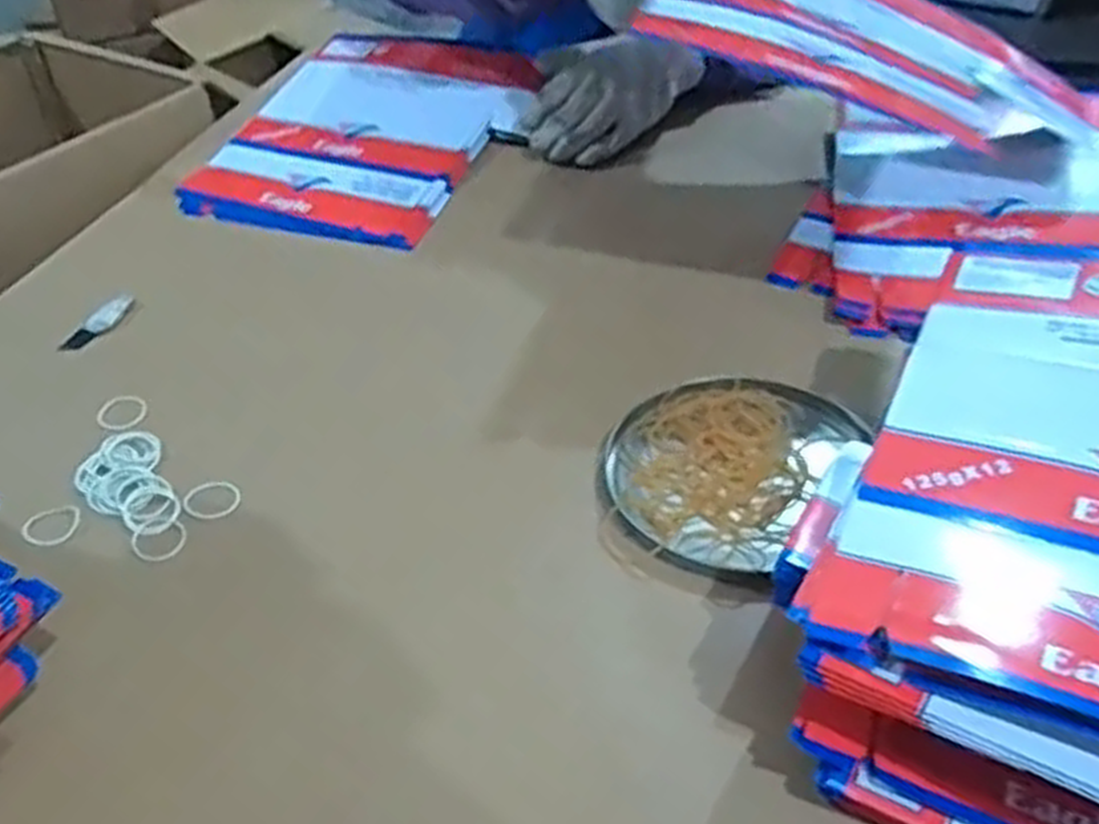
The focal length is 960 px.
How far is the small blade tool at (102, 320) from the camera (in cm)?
78.7
